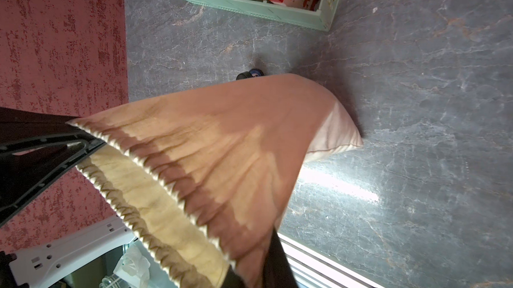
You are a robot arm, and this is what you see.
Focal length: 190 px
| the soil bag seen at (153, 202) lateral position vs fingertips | Left by 0.075m. |
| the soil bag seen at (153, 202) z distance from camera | 0.137m. |
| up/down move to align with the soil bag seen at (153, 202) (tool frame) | Down by 0.020m. |
